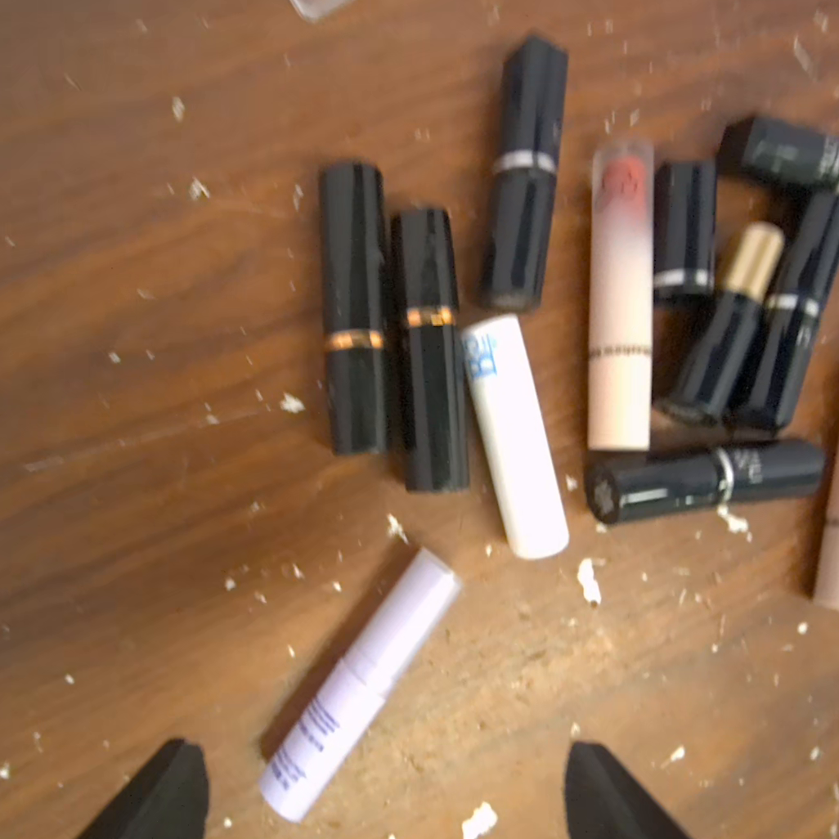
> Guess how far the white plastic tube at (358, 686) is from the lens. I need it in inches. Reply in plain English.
The white plastic tube at (358, 686) lies at roughly 6.4 inches from the camera.
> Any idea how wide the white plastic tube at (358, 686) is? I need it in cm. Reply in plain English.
The white plastic tube at (358, 686) has a width of 1.7 centimeters.
